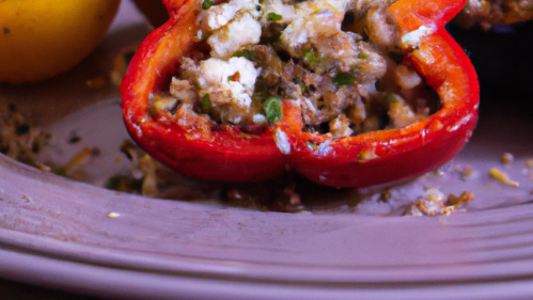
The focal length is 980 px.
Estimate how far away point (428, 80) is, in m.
0.242
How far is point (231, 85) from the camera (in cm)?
23.1
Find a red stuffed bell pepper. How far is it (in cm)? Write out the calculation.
Location: (304, 56)
Opposite edges: (131, 65), (458, 46)
Size in the image = √((458 - 131)² + (65 - 46)²) = 328 px
Actual size ≈ 7.9 cm
Distance from the camera = focal length · actual size / size in the image = 980 · 7.9 / 328 = 23.6 cm
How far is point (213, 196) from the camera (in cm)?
25.0
